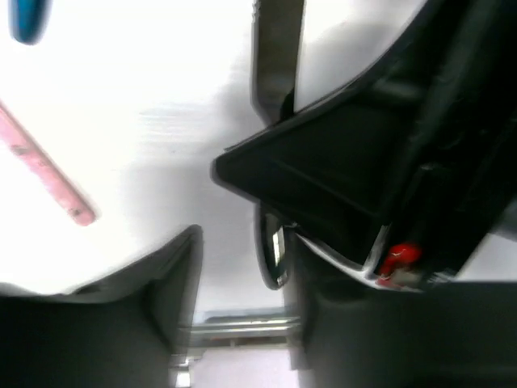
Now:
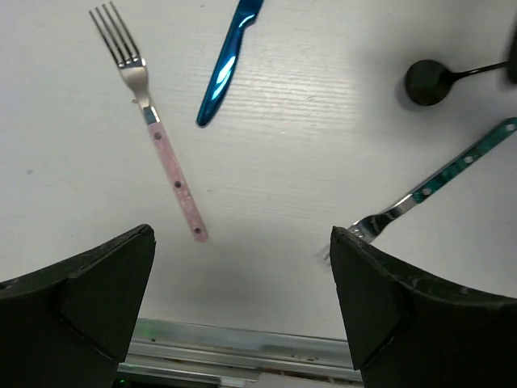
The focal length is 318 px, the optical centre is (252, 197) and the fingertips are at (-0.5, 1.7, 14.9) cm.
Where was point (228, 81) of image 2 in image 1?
out of view
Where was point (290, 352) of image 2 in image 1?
[240, 321]
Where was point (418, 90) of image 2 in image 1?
out of view
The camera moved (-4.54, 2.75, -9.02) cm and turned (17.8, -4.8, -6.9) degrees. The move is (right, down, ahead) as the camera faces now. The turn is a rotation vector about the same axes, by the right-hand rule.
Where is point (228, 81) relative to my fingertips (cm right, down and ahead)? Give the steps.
Match in image 1: out of view, so can't triangulate
Estimated depth ~ 28.0 cm
Right of the camera = (x - centre x) * depth / focal length = (228 - 252) * 28.0 / 318 = -2.1 cm
Down from the camera = (y - centre y) * depth / focal length = (81 - 197) * 28.0 / 318 = -10.2 cm
Offset = (right, down, depth) - fingertips = (-2.1, -10.2, 28.0) - (-0.5, 1.7, 14.9) = (-1.6, -11.9, 13.1) cm
Would closing now pinch that exact spot? no
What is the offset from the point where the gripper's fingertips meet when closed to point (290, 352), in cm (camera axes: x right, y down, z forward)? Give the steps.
Match in image 1: (240, 321)
Lens distortion: small
With the camera's turn undone = (240, 321) rotated by (-17.8, 4.8, 6.9) degrees = (243, 454)
Disparity in y = 454 - 352 = 102 px
Pixels from centre = 454 - 197 = 257 px
Depth = (focal length * move down - pixels from centre * move ahead) / disparity = (318 * 2.75 - 257 * (-9.02)) / 102 = (874.5 - (-2318.14)) / 102 = 3192.64 / 102 = 31.3 cm
Right of the camera ~ 3.8 cm
Down from the camera ~ 15.4 cm
Offset = (right, down, depth) - fingertips = (3.8, 15.4, 31.3) - (-0.5, 1.7, 14.9) = (4.3, 13.7, 16.4) cm
Would closing now pinch that exact spot? no
